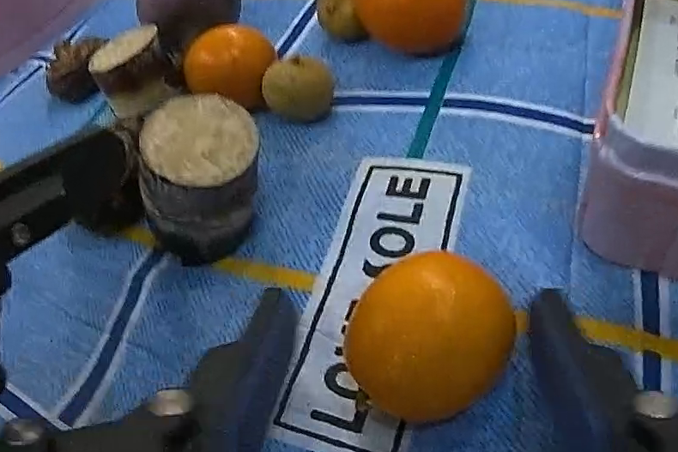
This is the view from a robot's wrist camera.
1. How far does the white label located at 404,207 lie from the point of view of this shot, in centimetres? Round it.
16 cm
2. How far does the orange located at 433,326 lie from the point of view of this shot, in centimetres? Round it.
10 cm
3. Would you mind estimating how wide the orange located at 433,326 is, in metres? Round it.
0.04 m
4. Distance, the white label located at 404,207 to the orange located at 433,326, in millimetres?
67 mm
